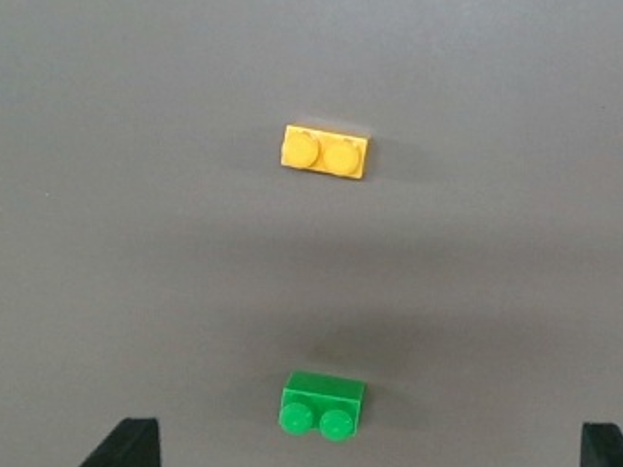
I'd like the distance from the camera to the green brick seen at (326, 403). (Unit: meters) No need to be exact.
Approximately 0.57 meters.
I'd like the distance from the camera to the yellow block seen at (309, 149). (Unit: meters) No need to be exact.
Approximately 0.53 meters.
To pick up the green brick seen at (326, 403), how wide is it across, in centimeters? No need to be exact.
I'd say 4 centimeters.
